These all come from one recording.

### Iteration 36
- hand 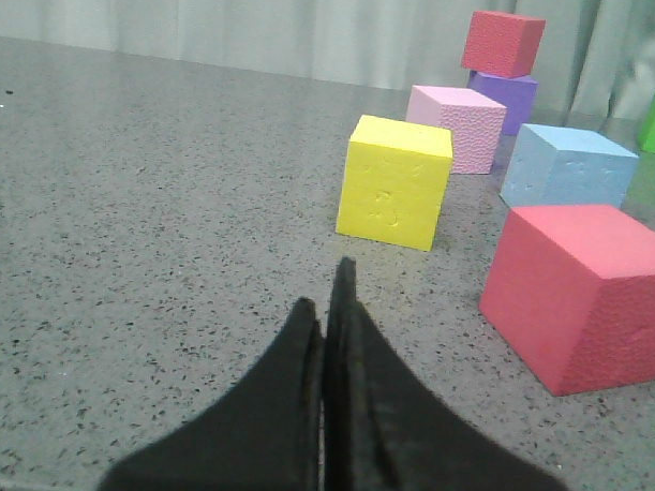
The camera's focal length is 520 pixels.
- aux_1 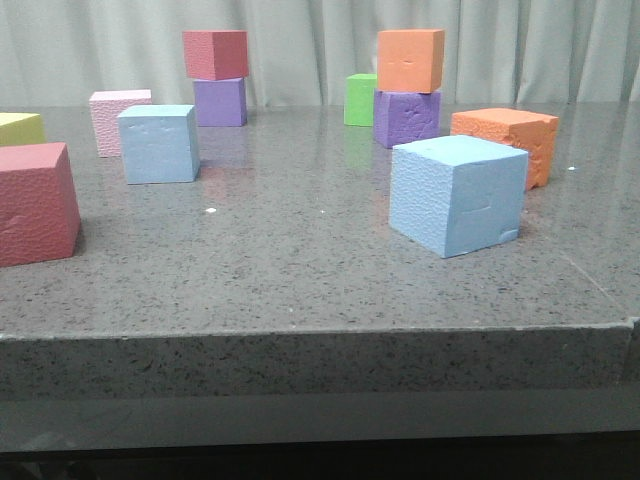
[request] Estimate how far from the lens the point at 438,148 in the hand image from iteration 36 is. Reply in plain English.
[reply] About 303mm from the camera.

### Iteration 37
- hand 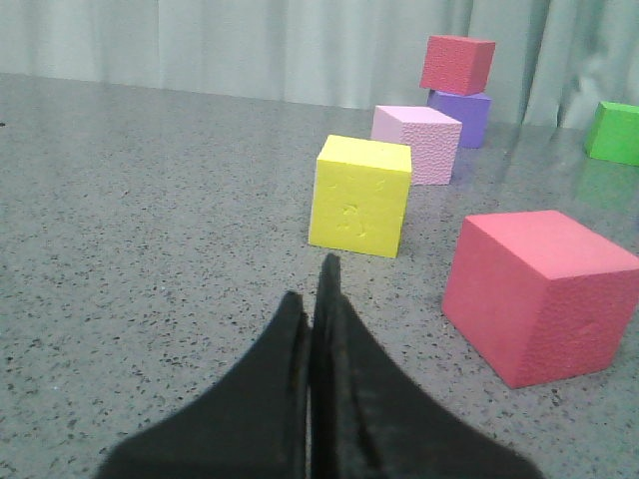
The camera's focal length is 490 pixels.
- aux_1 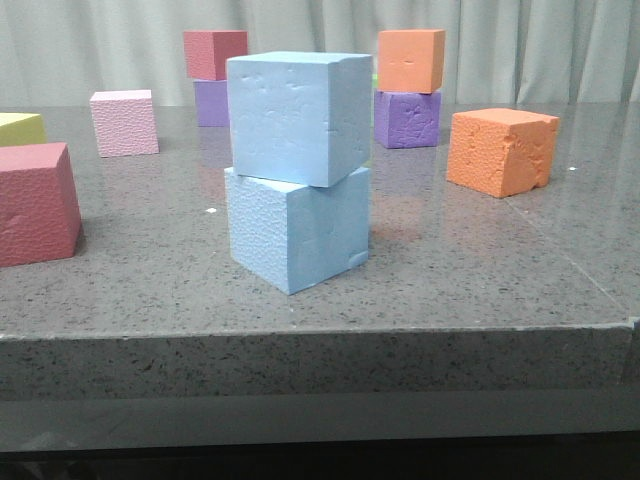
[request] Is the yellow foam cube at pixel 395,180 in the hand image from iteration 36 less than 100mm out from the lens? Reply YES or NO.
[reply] NO.
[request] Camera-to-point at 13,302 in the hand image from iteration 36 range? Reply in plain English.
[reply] 235mm, roughly.
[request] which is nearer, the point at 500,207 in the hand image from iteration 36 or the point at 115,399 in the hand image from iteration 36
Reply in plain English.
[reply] Looks like the point at 115,399 in the hand image from iteration 36.
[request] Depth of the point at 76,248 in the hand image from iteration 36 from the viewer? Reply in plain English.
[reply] 278mm from the camera.
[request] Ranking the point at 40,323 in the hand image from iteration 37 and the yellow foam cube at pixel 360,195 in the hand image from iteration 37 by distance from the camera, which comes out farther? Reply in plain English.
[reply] The yellow foam cube at pixel 360,195 in the hand image from iteration 37.
